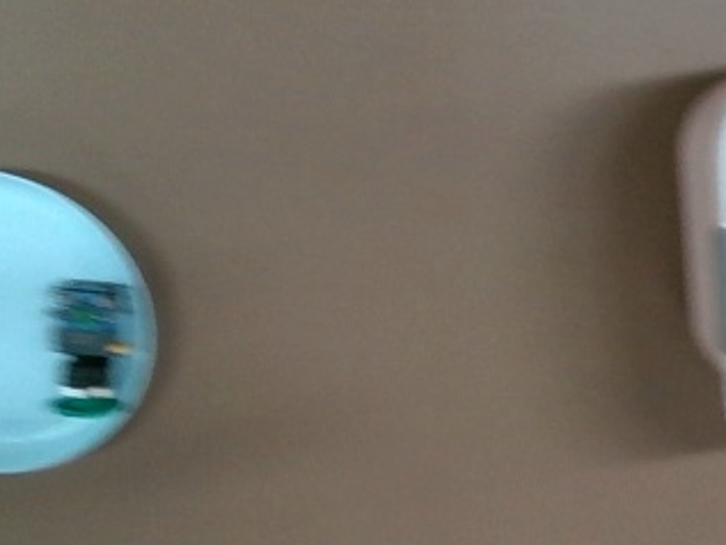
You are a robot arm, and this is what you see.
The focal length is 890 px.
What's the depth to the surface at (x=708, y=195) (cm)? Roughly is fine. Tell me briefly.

The surface at (x=708, y=195) is at a depth of 43 centimetres.

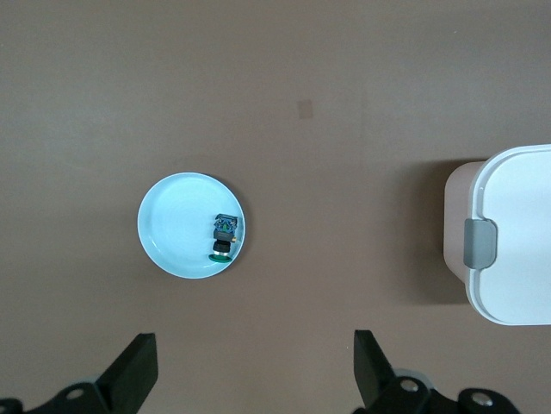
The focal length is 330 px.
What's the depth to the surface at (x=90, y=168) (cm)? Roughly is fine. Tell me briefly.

The surface at (x=90, y=168) is at a depth of 57 centimetres.

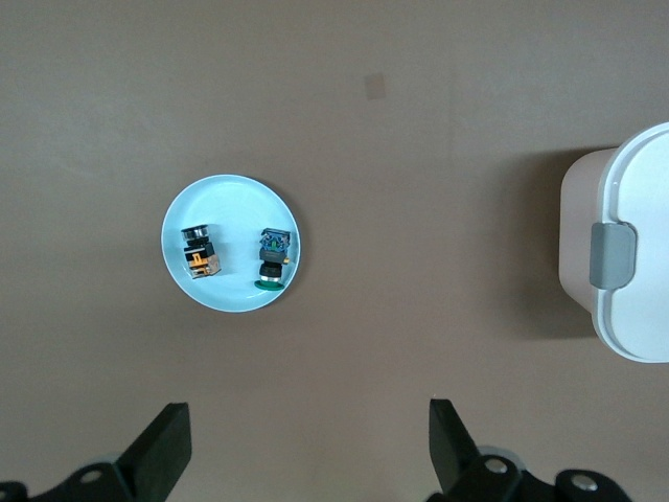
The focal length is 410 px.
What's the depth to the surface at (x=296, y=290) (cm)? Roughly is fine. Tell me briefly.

The surface at (x=296, y=290) is at a depth of 56 centimetres.

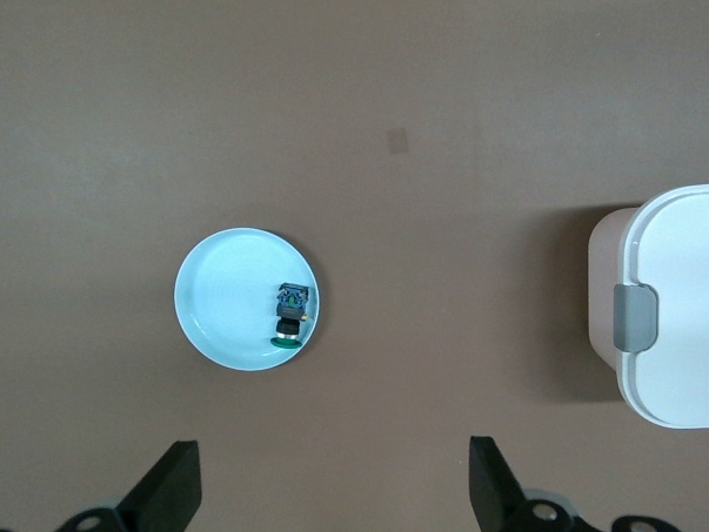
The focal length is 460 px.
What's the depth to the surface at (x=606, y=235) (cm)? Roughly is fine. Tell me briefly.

The surface at (x=606, y=235) is at a depth of 48 centimetres.

